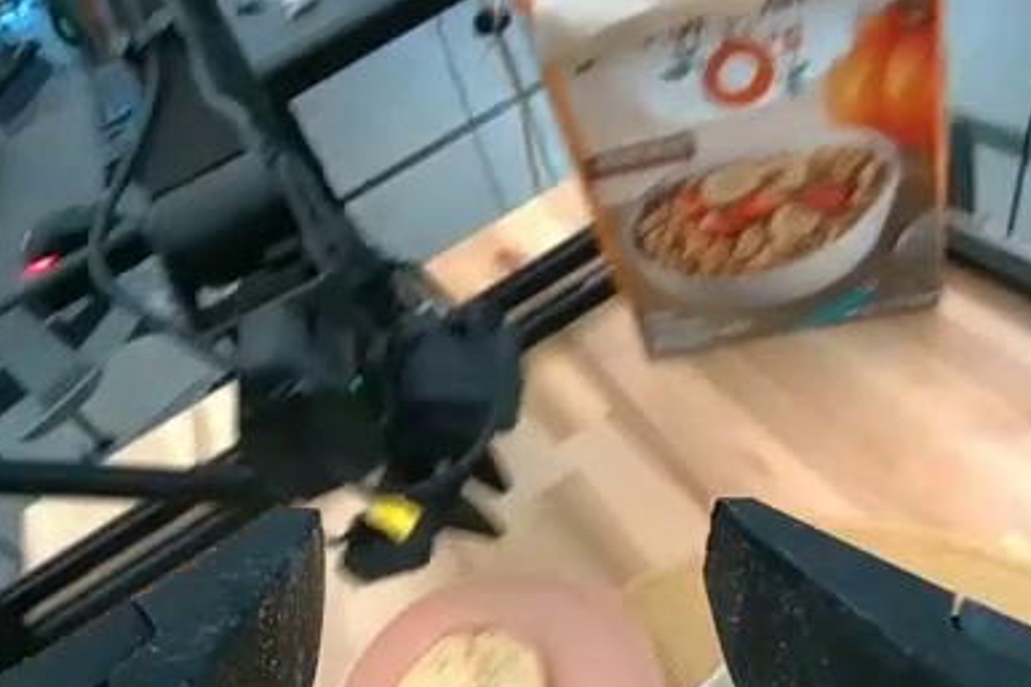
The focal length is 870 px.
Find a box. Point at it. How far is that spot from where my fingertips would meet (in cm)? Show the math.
Where the fingertips would meet: at (528, 523), depth ≈ 10.9 cm
Box: at (733, 6), depth ≈ 43.2 cm
Ahead = object depth − fingertip depth = 43.2 − 10.9 = 32.3 cm
Right of the fingertips ≈ 13.5 cm
Down from the fingertips ≈ -20.4 cm
Total distance = √(ahead² + right² + down²) = √(32.3² + 13.5² + (-20.4)²) = 40.5 cm
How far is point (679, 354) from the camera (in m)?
0.63
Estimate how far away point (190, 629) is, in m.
0.07
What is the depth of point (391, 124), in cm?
305.3
